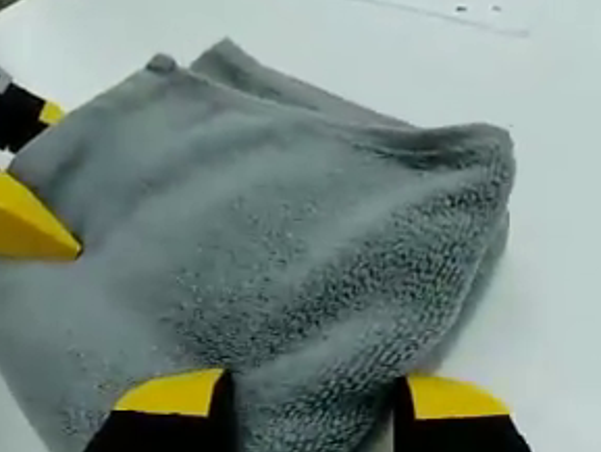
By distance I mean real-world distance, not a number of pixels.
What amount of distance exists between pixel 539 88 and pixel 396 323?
8.20 inches

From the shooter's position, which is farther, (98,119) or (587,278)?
(98,119)

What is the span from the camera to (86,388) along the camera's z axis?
117 millimetres

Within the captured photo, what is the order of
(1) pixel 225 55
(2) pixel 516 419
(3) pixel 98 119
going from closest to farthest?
(2) pixel 516 419
(3) pixel 98 119
(1) pixel 225 55

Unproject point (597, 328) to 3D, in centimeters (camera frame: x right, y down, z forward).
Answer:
(11.2, 4.1, 13.6)

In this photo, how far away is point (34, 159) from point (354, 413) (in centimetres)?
16.3

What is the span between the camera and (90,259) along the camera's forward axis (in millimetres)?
150

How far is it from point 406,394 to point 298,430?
0.091 feet

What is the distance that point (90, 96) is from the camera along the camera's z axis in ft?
0.941

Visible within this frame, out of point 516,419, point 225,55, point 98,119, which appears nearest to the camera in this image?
point 516,419

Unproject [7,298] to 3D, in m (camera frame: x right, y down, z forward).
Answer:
(-0.109, 0.030, 0.137)

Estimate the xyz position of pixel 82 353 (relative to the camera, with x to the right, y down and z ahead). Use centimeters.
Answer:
(-6.9, 4.2, 12.4)

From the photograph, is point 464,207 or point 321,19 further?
point 321,19

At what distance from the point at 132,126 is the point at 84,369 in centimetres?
10.9

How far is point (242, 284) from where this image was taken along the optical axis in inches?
5.19

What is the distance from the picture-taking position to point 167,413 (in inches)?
3.47

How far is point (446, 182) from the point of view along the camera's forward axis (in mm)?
136

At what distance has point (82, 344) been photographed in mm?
127

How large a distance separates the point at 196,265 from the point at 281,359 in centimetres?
4.4

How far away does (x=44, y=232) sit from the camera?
14.5 centimetres

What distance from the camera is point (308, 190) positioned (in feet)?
0.489

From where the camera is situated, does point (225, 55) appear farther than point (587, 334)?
Yes

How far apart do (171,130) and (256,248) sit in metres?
0.076
